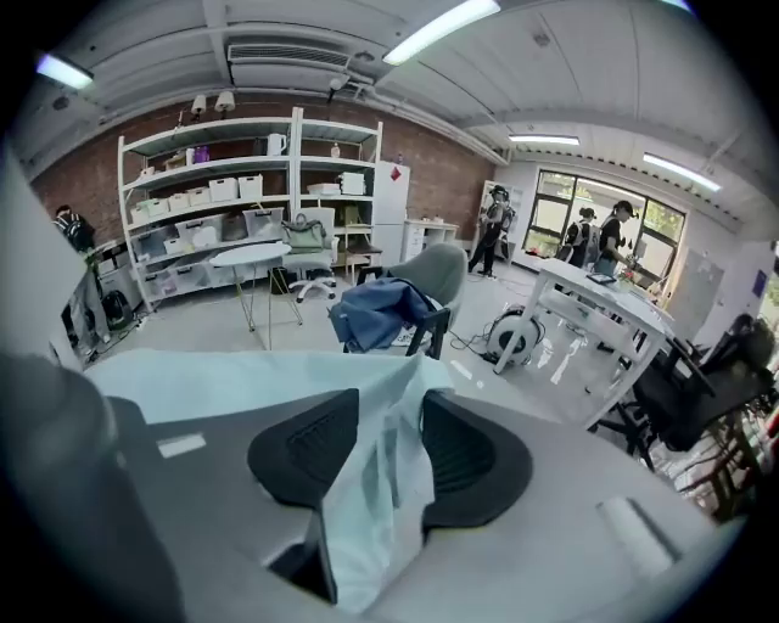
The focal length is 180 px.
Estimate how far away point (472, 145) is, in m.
3.06
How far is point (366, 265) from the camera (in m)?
2.81
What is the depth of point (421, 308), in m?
0.75
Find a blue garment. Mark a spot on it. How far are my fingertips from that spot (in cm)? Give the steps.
Where the fingertips would meet: pixel (373, 392), depth ~ 10.7 cm
Blue garment: pixel (371, 312), depth ~ 67.6 cm
Forward = object depth - fingertip depth = 67.6 - 10.7 = 56.9 cm
Right of the fingertips ~ -4.2 cm
Down from the fingertips ~ -2.7 cm
Straight-line distance = sqrt(forward**2 + right**2 + down**2) = sqrt(56.9**2 + (-4.2)**2 + (-2.7)**2) = 57.1 cm
